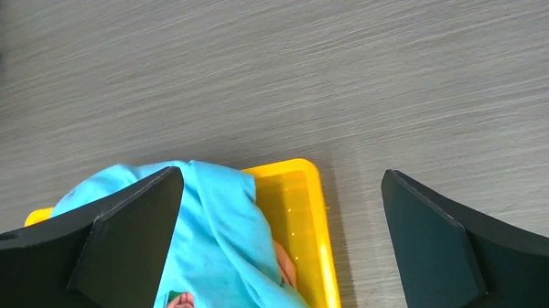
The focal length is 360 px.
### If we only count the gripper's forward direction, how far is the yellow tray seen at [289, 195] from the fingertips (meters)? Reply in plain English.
To be level with the yellow tray seen at [289, 195], the gripper must still advance 0.12 meters.

